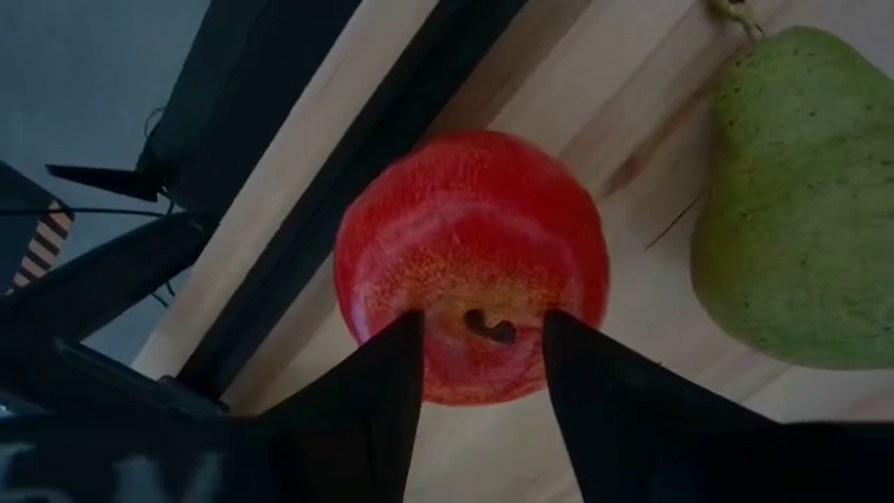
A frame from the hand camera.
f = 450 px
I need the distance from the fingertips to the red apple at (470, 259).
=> 21 mm
